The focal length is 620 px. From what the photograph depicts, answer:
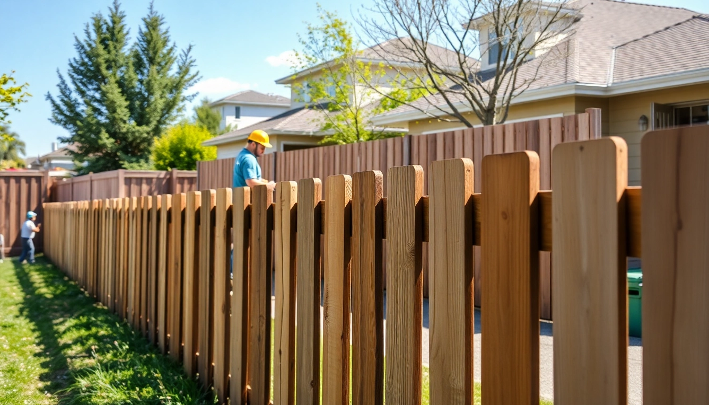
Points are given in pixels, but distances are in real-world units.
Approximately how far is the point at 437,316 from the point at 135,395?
2844mm

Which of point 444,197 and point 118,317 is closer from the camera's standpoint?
point 444,197

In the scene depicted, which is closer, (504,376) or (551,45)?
(504,376)

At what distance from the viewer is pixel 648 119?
36.4ft

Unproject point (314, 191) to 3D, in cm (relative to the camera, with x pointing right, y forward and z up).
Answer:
(-19, 294, 5)

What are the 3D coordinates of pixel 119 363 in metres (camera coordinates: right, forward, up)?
(-1.88, 4.93, -1.29)

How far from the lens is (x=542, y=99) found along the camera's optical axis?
39.4 ft

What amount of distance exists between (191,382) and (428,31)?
847 cm

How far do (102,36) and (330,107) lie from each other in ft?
58.6

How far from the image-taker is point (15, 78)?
7643mm

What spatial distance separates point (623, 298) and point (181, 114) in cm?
3503

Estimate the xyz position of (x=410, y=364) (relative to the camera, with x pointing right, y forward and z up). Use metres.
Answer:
(0.21, 2.31, -0.61)

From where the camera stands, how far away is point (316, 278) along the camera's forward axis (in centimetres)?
295

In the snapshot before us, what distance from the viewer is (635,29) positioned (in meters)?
15.5

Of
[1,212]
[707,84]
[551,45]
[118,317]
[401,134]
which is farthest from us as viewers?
[401,134]

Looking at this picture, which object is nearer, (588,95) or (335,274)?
(335,274)

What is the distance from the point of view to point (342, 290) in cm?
274

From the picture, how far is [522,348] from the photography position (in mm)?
1796

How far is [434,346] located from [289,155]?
30.0 ft

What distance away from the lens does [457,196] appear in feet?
6.60

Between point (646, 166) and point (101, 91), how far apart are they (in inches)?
1352

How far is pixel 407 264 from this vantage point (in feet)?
7.54

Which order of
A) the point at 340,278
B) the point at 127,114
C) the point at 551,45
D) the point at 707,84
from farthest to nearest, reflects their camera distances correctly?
the point at 127,114
the point at 551,45
the point at 707,84
the point at 340,278
